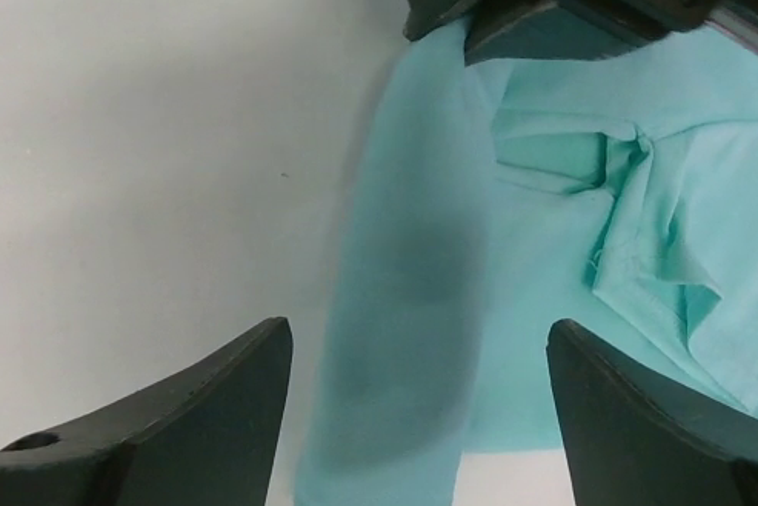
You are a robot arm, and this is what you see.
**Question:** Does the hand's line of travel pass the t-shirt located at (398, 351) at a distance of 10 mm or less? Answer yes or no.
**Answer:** No.

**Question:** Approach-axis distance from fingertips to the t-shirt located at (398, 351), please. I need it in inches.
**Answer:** That'd be 0.2 in.

